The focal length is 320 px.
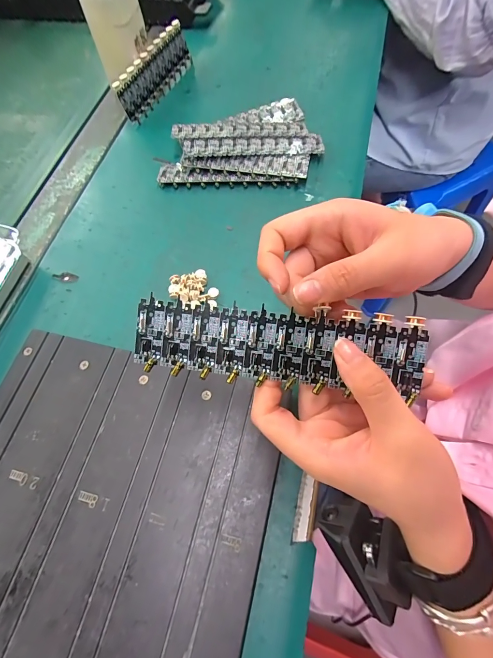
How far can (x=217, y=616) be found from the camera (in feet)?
0.630

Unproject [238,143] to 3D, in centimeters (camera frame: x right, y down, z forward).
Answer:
(-0.9, -20.7, 35.7)

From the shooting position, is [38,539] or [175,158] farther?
[175,158]

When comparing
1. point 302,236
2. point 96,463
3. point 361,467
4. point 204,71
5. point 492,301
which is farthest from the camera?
point 204,71

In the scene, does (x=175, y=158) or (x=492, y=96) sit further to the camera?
(x=492, y=96)

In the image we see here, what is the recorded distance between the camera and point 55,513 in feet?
0.716

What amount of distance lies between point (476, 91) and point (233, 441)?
711 millimetres

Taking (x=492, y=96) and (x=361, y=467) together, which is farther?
(x=492, y=96)

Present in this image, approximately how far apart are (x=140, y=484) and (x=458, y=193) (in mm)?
882

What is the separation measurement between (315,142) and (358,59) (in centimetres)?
22.8

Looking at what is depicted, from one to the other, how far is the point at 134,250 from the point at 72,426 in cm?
17.7

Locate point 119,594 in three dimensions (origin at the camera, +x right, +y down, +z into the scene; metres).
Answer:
(-0.078, 0.162, 0.196)

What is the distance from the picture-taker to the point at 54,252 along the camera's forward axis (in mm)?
329

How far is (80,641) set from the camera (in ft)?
0.619

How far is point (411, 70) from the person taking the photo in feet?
1.816

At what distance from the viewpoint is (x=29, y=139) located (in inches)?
16.01

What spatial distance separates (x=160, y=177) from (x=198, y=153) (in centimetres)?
5.0

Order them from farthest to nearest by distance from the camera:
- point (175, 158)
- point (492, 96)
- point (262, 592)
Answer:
point (492, 96) → point (175, 158) → point (262, 592)

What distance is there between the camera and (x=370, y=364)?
0.524 ft

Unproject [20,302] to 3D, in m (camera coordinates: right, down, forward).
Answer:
(-0.216, -0.025, 0.306)

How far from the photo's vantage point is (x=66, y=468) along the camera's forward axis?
231 millimetres

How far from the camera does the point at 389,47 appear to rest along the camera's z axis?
545 mm

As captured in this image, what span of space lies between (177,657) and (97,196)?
1.315 ft
